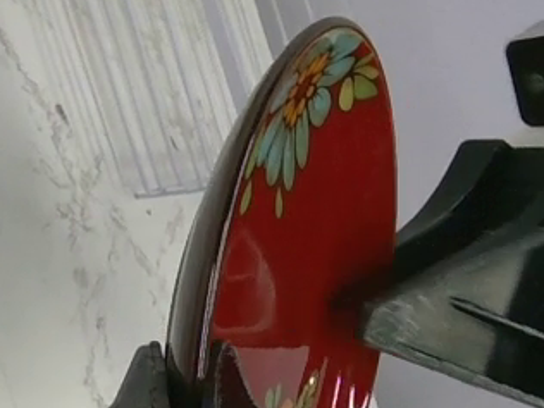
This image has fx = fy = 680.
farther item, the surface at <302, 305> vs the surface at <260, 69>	the surface at <260, 69>
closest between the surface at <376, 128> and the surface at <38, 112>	the surface at <376, 128>
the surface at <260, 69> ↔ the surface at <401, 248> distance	535 mm
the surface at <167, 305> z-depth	468 mm
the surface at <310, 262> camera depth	199 mm
